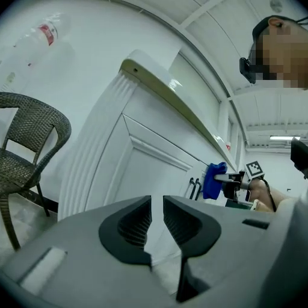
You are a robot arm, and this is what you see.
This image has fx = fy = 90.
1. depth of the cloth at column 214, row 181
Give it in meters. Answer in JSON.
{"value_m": 0.324}
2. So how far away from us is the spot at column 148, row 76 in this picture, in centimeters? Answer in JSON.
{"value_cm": 15.9}
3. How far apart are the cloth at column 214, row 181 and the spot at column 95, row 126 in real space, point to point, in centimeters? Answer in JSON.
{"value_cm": 42.9}
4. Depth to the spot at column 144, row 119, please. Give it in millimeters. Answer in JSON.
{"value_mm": 190}
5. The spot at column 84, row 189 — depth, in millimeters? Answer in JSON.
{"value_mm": 139}
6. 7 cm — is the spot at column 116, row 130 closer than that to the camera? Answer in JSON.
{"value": false}
